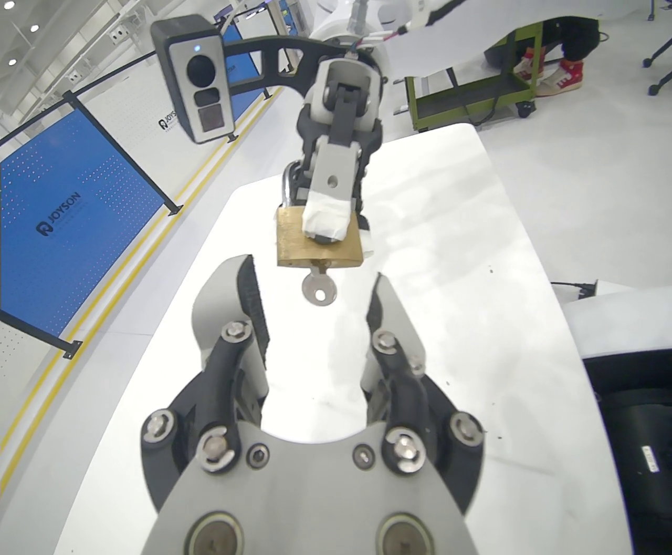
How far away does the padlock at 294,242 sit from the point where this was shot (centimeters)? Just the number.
12.8

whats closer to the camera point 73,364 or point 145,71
point 73,364

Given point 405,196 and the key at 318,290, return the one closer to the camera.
key at 318,290

